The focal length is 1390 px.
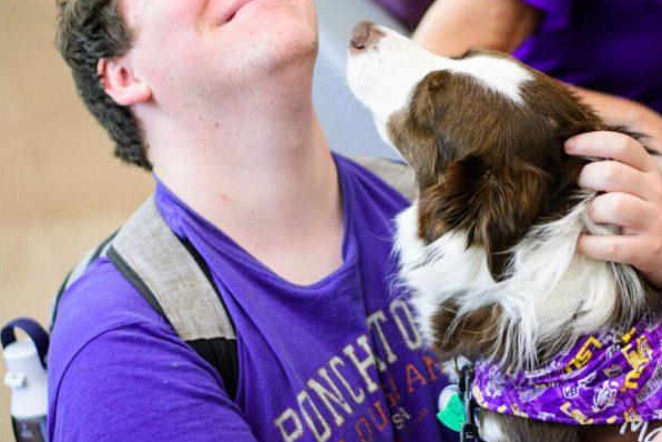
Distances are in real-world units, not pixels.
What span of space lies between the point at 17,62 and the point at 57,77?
181 millimetres

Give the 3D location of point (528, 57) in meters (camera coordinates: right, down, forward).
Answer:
(0.32, -0.27, 2.26)

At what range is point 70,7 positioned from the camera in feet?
5.19

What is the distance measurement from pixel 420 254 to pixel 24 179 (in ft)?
8.39

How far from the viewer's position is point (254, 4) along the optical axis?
1.47 metres

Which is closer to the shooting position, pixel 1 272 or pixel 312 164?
pixel 312 164

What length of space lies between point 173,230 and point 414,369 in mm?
317

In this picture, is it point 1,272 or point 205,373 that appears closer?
point 205,373

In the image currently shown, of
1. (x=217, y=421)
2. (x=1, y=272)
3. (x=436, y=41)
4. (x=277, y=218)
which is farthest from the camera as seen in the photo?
(x=1, y=272)

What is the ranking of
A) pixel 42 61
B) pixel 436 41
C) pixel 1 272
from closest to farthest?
pixel 436 41, pixel 1 272, pixel 42 61

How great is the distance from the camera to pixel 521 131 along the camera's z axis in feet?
4.68

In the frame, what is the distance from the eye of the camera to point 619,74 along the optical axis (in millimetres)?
2210

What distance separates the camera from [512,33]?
2.14 metres

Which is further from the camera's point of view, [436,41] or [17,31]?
[17,31]

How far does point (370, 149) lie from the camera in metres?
2.13

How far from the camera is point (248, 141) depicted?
1.49m

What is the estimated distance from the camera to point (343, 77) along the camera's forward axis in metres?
2.32

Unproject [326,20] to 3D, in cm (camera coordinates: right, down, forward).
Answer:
(-1, -36, 253)

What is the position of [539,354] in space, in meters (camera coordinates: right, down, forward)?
(0.21, 0.14, 1.40)

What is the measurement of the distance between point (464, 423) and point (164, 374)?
0.36 m

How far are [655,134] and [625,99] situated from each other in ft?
0.49

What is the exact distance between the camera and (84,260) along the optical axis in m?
1.55

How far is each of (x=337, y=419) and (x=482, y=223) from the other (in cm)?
25
